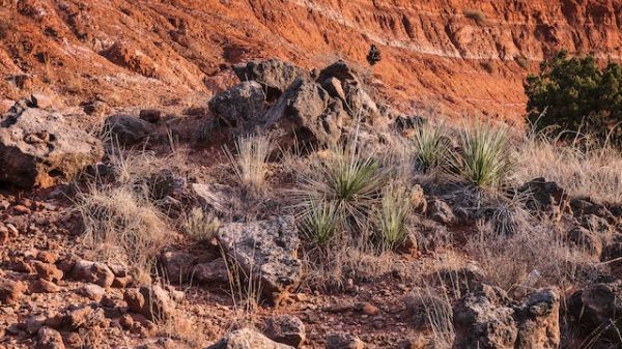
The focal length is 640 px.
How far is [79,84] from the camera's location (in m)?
11.9

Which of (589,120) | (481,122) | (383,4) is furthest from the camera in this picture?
(383,4)

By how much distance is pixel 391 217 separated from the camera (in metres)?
4.92

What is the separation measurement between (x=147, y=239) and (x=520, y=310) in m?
2.60

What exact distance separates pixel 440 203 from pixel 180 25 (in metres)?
16.7

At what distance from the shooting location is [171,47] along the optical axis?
18.8 meters

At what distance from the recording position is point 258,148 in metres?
5.79

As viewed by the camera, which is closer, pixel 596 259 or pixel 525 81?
pixel 596 259

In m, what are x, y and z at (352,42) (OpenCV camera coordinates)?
(1.89, -5.91, 28.55)

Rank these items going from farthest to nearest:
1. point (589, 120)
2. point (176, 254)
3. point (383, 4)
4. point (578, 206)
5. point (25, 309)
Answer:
point (383, 4) → point (589, 120) → point (578, 206) → point (176, 254) → point (25, 309)

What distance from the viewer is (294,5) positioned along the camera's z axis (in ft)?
89.8

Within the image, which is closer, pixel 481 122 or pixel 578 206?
pixel 578 206

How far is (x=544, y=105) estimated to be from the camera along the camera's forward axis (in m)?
12.9

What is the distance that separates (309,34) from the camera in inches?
1051

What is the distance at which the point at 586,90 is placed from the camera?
11.9 m

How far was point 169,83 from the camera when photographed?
15375 mm

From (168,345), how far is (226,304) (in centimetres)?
79

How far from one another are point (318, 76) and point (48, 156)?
12.7 feet

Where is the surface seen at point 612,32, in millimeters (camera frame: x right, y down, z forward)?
(19014, -8967, 40125)

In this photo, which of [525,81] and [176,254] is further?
[525,81]

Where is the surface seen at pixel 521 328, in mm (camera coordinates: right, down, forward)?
(1014, 742, 3055)

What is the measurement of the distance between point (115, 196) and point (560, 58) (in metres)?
13.1

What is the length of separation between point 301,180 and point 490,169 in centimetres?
174
